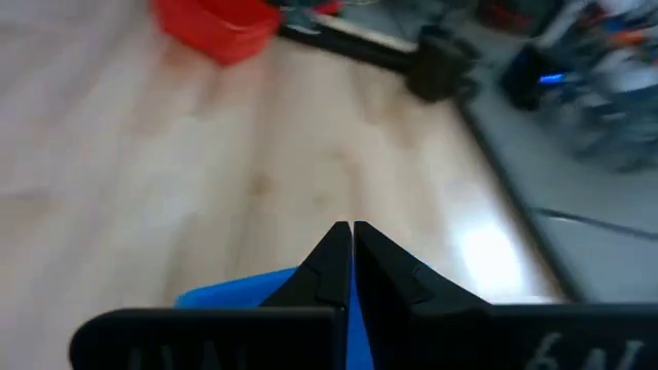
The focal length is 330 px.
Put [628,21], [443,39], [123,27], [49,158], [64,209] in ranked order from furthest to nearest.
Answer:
[628,21]
[443,39]
[123,27]
[49,158]
[64,209]

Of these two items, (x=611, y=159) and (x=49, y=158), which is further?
(x=611, y=159)

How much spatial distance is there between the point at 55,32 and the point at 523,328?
548 mm

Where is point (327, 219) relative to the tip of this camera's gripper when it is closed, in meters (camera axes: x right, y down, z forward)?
(-0.010, 0.015, 0.228)

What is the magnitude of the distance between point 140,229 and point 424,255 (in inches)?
10.31

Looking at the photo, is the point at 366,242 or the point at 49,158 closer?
the point at 366,242

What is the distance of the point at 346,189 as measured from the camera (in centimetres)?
37.7

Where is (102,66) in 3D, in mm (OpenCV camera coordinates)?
(-262, -139, 391)

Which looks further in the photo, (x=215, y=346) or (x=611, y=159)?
(x=611, y=159)

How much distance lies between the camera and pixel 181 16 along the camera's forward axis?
451 mm

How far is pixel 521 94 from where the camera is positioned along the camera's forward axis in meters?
3.36

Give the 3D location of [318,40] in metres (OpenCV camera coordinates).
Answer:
(-0.015, -0.263, 0.611)

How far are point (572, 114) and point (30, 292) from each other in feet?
13.38

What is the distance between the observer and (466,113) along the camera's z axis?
0.61 metres

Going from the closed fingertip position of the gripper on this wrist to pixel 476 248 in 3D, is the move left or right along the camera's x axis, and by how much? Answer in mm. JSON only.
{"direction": "right", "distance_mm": 158}

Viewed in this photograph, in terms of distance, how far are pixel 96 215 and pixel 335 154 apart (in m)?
0.25

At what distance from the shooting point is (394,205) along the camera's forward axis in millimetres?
385

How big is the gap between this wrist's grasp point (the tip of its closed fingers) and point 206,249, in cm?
19.9

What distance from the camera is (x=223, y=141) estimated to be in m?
0.37

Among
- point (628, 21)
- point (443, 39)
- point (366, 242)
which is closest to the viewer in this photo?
point (366, 242)

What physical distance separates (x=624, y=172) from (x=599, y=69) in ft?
3.14

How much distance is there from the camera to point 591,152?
2.96m

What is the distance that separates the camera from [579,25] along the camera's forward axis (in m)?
3.22

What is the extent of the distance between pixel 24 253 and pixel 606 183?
11.534ft

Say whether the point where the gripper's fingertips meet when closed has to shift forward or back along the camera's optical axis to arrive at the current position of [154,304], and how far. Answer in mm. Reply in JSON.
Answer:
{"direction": "forward", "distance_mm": 122}

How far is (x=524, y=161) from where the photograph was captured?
2.52 meters

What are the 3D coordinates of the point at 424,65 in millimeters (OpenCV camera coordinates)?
(168, -207, 579)
